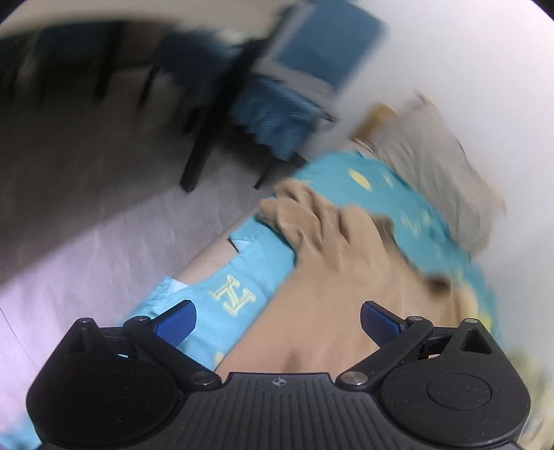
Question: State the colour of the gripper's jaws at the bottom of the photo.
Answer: The gripper's jaws are black.

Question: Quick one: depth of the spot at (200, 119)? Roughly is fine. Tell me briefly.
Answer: Maybe 1057 mm.

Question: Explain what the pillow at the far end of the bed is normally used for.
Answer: A pillow is normally used to support the head while resting or sleeping.

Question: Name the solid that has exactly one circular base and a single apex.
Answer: The solid is a cone.

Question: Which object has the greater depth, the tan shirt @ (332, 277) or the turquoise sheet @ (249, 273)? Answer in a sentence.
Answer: The tan shirt is deeper.

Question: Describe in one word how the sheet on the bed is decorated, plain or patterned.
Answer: Patterned

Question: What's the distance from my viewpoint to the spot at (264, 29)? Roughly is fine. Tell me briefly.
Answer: Roughly 464 mm.

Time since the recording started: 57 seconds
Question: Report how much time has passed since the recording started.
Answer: 57 seconds

